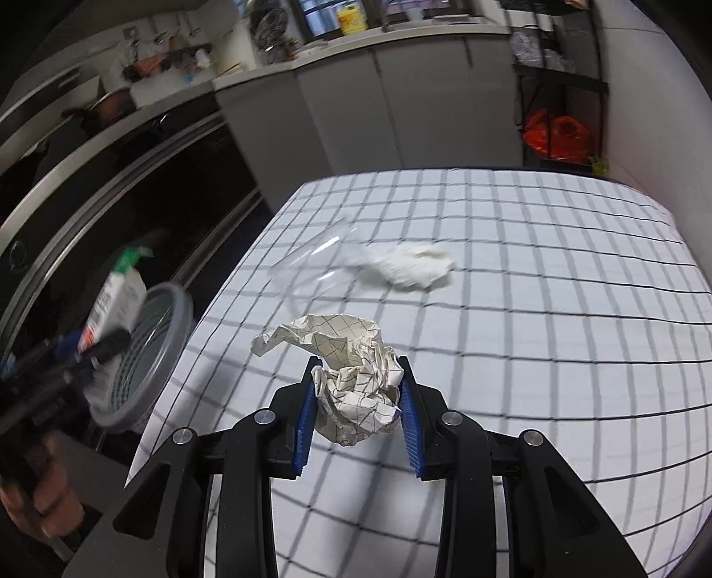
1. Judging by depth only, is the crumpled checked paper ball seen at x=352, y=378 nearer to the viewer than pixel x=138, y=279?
Yep
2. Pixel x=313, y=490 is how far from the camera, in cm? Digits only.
15.9
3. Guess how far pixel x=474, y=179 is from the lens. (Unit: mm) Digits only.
364
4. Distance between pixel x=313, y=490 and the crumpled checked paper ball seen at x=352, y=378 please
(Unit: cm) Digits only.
12.3
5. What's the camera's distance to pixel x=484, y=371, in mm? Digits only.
185
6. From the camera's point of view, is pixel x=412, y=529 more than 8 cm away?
Yep
